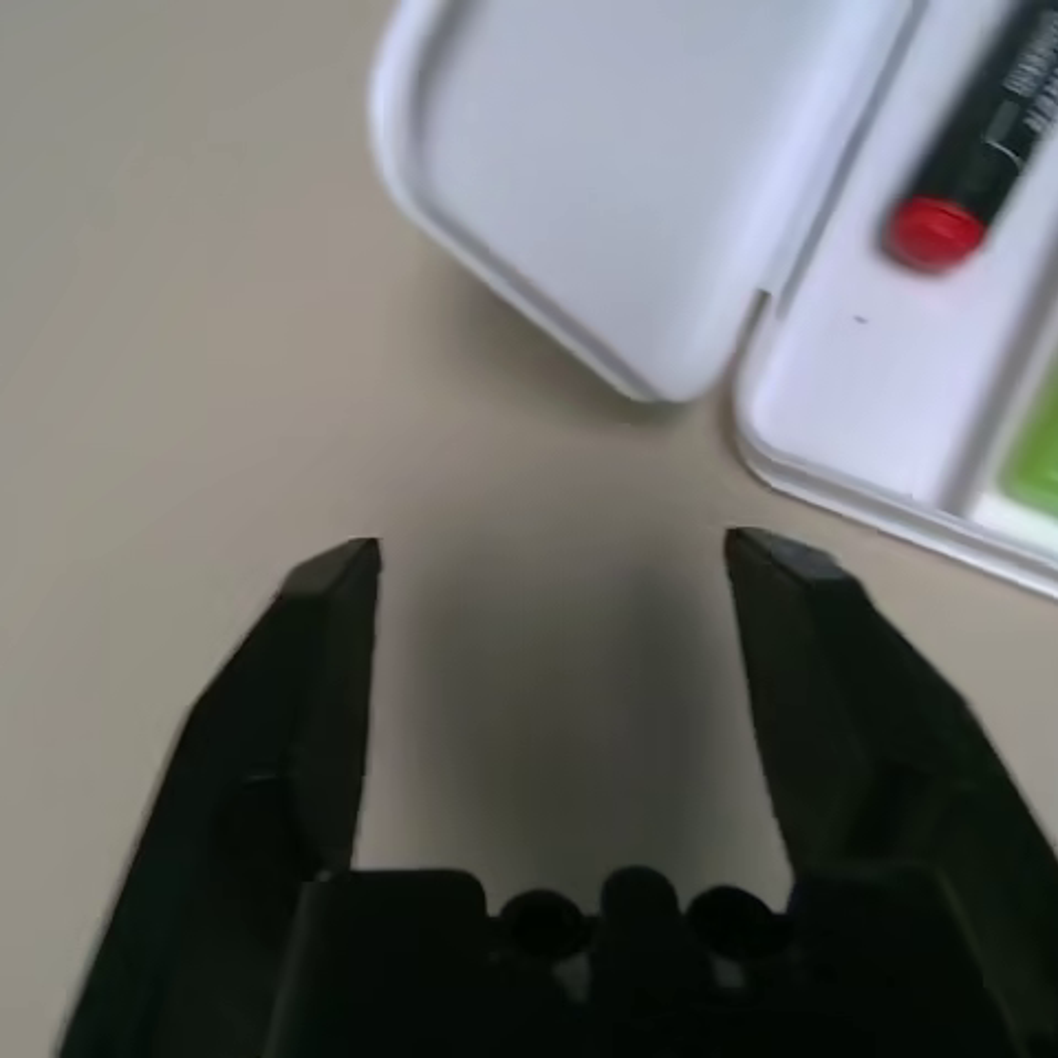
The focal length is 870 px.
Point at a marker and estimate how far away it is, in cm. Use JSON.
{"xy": [1021, 89], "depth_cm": 16.0}
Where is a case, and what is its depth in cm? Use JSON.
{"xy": [673, 177], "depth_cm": 15.4}
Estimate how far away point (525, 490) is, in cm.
18.0
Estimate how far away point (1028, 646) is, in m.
0.155
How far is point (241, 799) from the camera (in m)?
0.074
